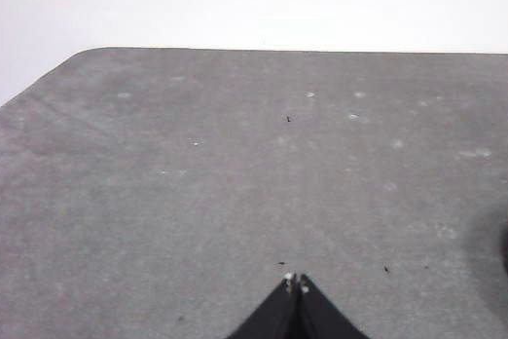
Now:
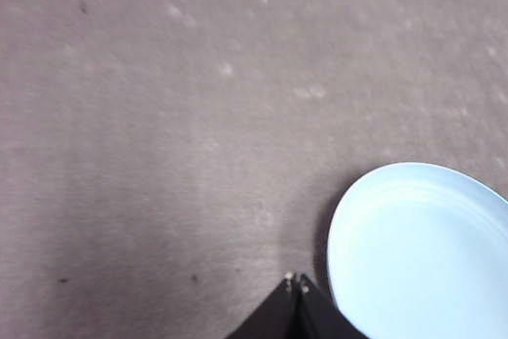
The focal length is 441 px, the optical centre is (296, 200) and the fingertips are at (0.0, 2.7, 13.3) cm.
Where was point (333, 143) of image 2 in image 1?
[507, 185]
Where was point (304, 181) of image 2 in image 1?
[482, 210]
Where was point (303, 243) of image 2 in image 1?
[490, 252]
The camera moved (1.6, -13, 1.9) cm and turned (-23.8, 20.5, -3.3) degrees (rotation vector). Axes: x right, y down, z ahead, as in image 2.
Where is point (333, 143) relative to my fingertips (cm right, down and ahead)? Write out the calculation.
Same point in image 1: (507, 185)
Lens distortion: small
Corrected for the turn = (507, 185) rotated by (23.8, -20.5, 3.3) degrees = (350, 6)
Disparity in y = 6 - 143 = -137 px
Pixels from centre = 6 - 200 = -194 px
Depth = (focal length * move down - pixels from centre * move ahead) / disparity = (441 * (-13) - (-194) * 1.9) / (-137) = (-5733 - (-368.6)) / (-137) = -5364.4 / (-137) = 39.2 cm
Right of the camera = (x - centre x) * depth / focal length = (333 - 296) * 39.2 / 441 = 3.3 cm
Down from the camera = (y - centre y) * depth / focal length = (143 - 200) * 39.2 / 441 = -5.1 cm
From the fingertips = (right, down, depth) - fingertips = (3.3, -5.1, 39.2) - (0.0, 2.7, 13.3) = (3.3, -7.8, 25.9) cm
Would the fingertips close on that exact spot? no
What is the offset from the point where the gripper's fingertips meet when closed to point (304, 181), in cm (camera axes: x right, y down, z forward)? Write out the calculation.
Same point in image 1: (482, 210)
Lens distortion: small
Corrected for the turn = (482, 210) rotated by (23.8, -20.5, 3.3) degrees = (324, 29)
Disparity in y = 29 - 181 = -152 px
Pixels from centre = 29 - 200 = -171 px
Depth = (focal length * move down - pixels from centre * move ahead) / disparity = (441 * (-13) - (-171) * 1.9) / (-152) = (-5733 - (-324.9)) / (-152) = -5408.1 / (-152) = 35.6 cm
Right of the camera = (x - centre x) * depth / focal length = (304 - 296) * 35.6 / 441 = 0.6 cm
Down from the camera = (y - centre y) * depth / focal length = (181 - 200) * 35.6 / 441 = -1.5 cm
From the fingertips = (right, down, depth) - fingertips = (0.6, -1.5, 35.6) - (0.0, 2.7, 13.3) = (0.6, -4.2, 22.3) cm
Would the fingertips close on that exact spot? no
